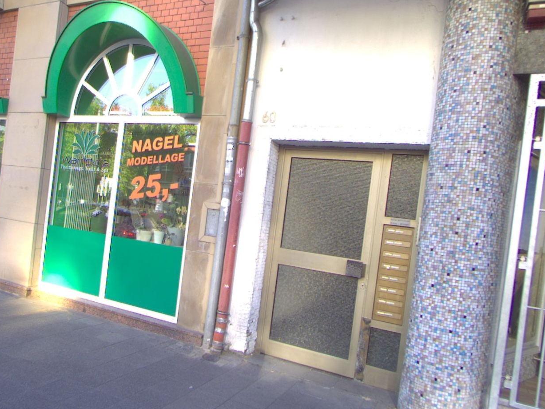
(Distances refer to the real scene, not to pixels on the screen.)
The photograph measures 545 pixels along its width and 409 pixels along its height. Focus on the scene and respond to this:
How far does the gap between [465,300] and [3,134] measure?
5.99 m

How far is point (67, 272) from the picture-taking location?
549 cm

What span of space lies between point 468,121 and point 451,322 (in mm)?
1500

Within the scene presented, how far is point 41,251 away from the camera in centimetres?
564

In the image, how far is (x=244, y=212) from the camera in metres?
4.67

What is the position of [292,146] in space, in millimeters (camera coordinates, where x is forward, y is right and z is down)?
(4772, 193, -592)

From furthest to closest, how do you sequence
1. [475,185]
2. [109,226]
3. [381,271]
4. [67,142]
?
[67,142] > [109,226] > [381,271] > [475,185]

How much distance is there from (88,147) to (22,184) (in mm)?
1159

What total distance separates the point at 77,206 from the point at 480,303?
513 cm

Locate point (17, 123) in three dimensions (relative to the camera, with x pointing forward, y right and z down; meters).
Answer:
(5.80, -3.56, -1.10)

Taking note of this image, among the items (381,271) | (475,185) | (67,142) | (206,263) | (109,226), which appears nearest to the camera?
(475,185)

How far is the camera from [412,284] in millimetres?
4276

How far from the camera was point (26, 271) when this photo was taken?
5538 mm

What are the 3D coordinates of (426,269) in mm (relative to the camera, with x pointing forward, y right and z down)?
(3681, 1217, 506)

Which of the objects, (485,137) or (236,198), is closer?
(485,137)

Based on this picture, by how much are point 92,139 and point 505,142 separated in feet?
15.0

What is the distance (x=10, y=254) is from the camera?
565cm

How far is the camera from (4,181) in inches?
230

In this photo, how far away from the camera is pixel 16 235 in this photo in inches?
223

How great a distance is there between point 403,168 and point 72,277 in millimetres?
4157

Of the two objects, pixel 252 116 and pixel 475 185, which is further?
pixel 252 116

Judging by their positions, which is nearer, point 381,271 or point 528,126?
point 528,126

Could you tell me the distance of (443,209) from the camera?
363cm
